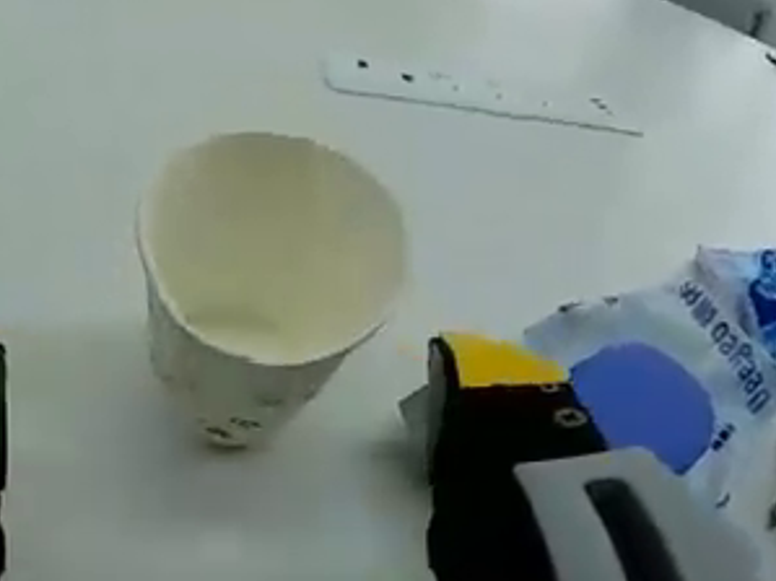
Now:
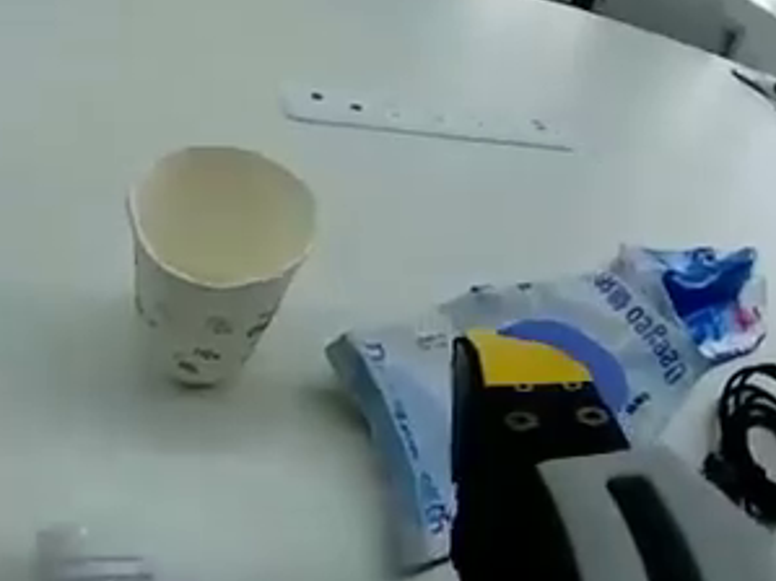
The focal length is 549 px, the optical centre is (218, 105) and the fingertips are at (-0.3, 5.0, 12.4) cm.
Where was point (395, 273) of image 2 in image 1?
[462, 278]
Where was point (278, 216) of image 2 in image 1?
[346, 232]
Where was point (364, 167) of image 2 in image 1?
[420, 150]
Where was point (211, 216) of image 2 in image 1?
[246, 231]
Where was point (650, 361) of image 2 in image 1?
[734, 387]
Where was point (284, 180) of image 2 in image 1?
[348, 183]
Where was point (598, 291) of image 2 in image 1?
[683, 304]
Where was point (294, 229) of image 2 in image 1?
[376, 249]
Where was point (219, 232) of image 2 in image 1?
[259, 254]
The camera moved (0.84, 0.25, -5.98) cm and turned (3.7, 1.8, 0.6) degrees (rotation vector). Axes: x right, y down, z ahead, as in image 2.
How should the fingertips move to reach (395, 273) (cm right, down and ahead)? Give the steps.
In image 1: (462, 278)
Lens distortion: too large to triangulate
Estimated depth ≈ 27.7 cm
Right of the camera ≈ 9.6 cm
Down from the camera ≈ 9.1 cm
Offset = (right, down, depth) - fingertips = (9.6, 9.1, 27.7) - (-0.3, 5.0, 12.4) = (9.9, 4.1, 15.3) cm
Between the fingers? no
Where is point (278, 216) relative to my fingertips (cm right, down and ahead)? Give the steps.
In image 1: (346, 232)
Lens distortion: small
Without the rotation = (346, 232) rotated by (-3.7, -1.8, -0.6) degrees = (331, 268)
Parallax in x = 331 - 278 = 53 px
Pixels from centre = 331 - 218 = 113 px
Depth = (focal length × move right - pixels from centre × move ahead) / parallax = (549 × 0.84 - 113 × (-5.98)) / 53 = (461.16 - (-675.74)) / 53 = 1136.9 / 53 = 21.5 cm
Right of the camera = (x - centre x) × depth / focal length = (278 - 218) × 21.5 / 549 = 2.3 cm
Down from the camera = (y - centre y) × depth / focal length = (216 - 105) × 21.5 / 549 = 4.3 cm
Offset = (right, down, depth) - fingertips = (2.3, 4.3, 21.5) - (-0.3, 5.0, 12.4) = (2.6, -0.7, 9.1) cm
Between the fingers? no
